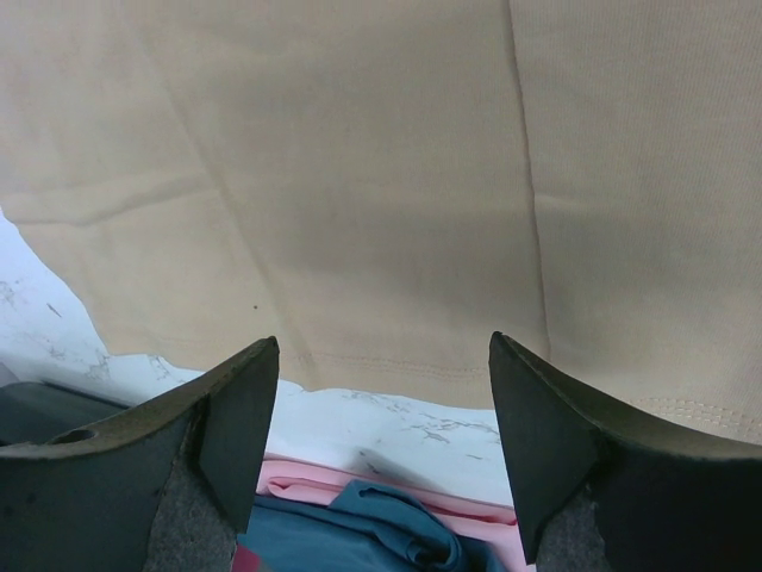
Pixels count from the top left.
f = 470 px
How far does the cloth seen at <374, 527> sit from the gripper fingertips? -> Approximately 174 millimeters
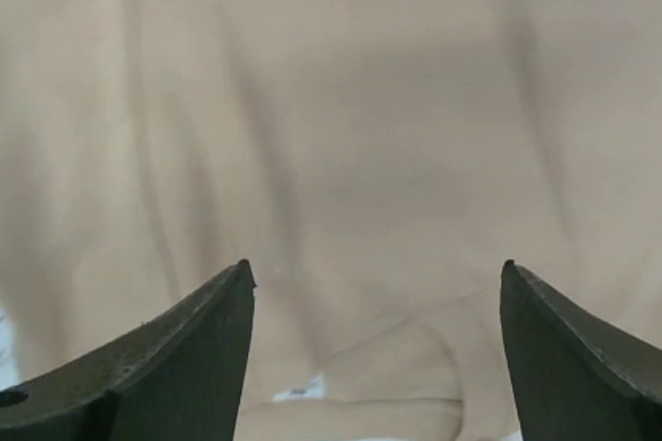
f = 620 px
How far does the cloth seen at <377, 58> sit from the gripper fingertips? -> Approximately 105 millimeters
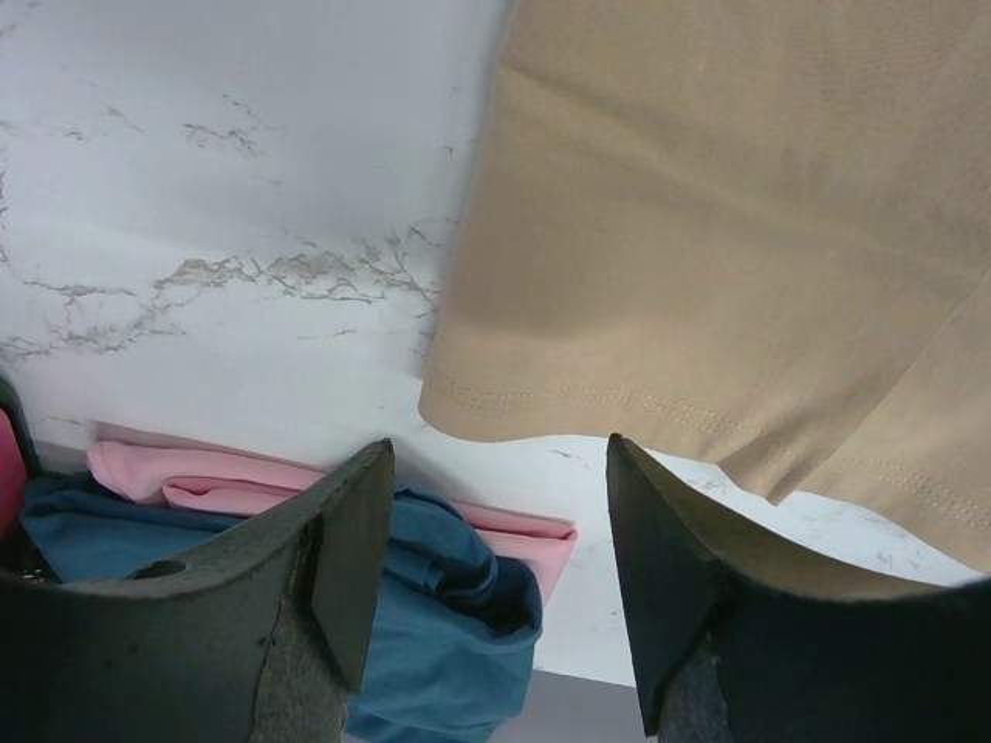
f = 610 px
How far does the pink cloth seen at <180, 479> sit from the gripper fingertips? -> Approximately 172 millimeters
